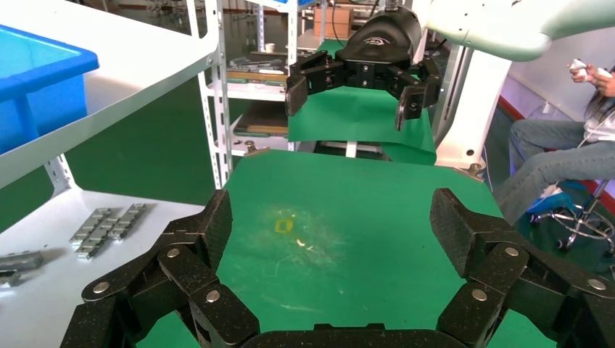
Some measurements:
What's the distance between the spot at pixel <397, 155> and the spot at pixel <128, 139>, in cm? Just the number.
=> 210.9
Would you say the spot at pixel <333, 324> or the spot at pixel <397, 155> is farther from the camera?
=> spot at pixel <397, 155>
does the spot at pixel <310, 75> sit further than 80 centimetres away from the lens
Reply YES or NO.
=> NO
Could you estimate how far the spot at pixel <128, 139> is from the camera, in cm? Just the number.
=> 246.0
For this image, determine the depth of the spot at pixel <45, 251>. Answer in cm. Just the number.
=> 64.8
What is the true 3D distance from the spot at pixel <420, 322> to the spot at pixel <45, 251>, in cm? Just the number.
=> 73.5
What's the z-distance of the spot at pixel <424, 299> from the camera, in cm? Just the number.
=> 47.1
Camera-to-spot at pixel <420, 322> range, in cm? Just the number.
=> 43.9
